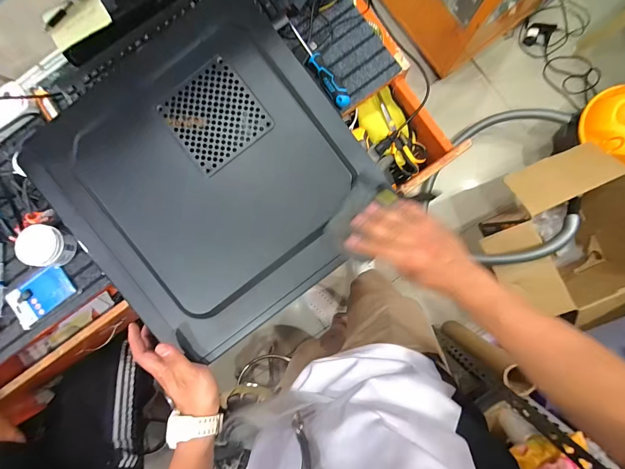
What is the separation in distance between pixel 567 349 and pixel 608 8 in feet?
6.186

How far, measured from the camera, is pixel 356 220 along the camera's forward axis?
420mm

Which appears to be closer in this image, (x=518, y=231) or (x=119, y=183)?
(x=119, y=183)

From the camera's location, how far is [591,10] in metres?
1.413

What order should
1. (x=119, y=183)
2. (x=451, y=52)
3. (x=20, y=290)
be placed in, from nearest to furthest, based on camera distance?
1. (x=119, y=183)
2. (x=20, y=290)
3. (x=451, y=52)

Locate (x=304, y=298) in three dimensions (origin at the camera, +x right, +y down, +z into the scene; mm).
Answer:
(-35, 268, 1302)

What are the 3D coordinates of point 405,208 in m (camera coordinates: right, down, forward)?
(0.127, -0.035, 0.420)

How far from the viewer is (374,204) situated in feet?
1.383

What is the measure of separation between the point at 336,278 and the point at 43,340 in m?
0.947

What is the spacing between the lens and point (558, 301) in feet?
3.163

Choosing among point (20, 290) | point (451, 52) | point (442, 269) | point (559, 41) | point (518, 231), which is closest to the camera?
point (442, 269)

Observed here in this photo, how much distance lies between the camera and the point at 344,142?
43.0 cm

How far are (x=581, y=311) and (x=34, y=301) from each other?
1.468 m

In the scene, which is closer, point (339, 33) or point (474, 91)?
point (339, 33)

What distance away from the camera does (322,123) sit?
0.430 metres

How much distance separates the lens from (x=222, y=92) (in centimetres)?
42.7

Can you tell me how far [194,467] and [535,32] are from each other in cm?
191.1

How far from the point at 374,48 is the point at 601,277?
1170mm

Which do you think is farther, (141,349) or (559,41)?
(559,41)

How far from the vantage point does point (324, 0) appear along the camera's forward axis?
2.027ft

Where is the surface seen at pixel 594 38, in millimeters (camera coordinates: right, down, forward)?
(1291, -897, 1409)

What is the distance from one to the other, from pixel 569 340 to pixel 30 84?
103.2cm

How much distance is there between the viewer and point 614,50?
136.5 centimetres
